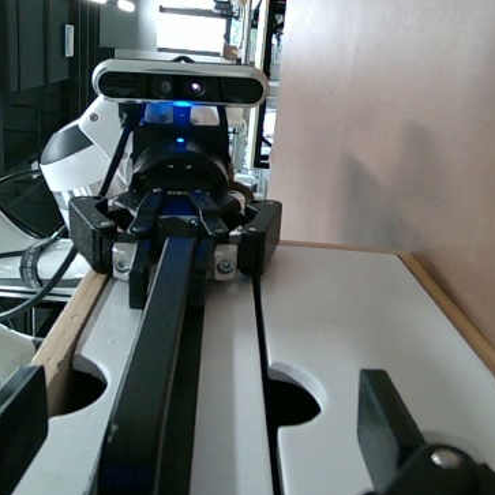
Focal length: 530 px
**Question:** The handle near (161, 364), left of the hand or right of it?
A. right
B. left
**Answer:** B.

